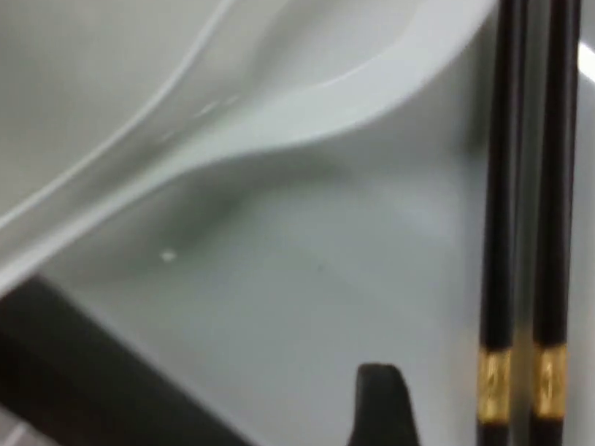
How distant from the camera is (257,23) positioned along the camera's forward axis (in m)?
0.167

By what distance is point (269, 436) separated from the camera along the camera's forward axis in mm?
191

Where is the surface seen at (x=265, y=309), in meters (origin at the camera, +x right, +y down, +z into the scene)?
(-0.009, 0.024, 0.183)

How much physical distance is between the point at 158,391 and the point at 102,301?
31 millimetres

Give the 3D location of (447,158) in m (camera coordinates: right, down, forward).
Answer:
(0.039, -0.017, 0.174)

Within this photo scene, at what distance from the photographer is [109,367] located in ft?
0.614

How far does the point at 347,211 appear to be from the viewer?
178 mm

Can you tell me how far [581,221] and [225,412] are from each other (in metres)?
0.111

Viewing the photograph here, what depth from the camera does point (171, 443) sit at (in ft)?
0.631

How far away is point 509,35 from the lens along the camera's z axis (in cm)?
16.5

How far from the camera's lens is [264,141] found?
0.565 ft

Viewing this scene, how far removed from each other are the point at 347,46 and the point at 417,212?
0.047 metres

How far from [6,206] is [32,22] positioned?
0.159ft

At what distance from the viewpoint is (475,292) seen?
182mm

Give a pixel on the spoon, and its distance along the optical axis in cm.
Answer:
(217, 113), 17.2 cm
